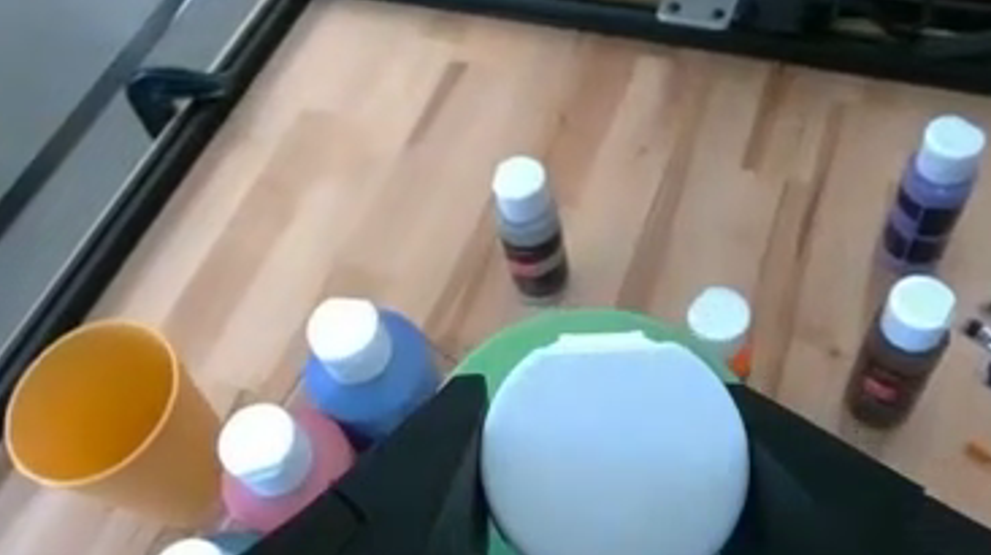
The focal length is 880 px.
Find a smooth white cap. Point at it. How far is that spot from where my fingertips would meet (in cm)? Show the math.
Where the fingertips would meet: at (600, 418), depth: about 11.0 cm
Smooth white cap: at (261, 442), depth: about 30.3 cm
Forward = object depth - fingertip depth = 30.3 - 11.0 = 19.3 cm
Right of the fingertips: about -9.9 cm
Down from the fingertips: about 4.2 cm
Total distance = sqrt(forward^2 + right^2 + down^2) = sqrt(19.3^2 + (-9.9)^2 + 4.2^2) = 22.1 cm
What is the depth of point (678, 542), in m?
0.08
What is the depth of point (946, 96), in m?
0.56
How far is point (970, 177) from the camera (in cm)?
42.5
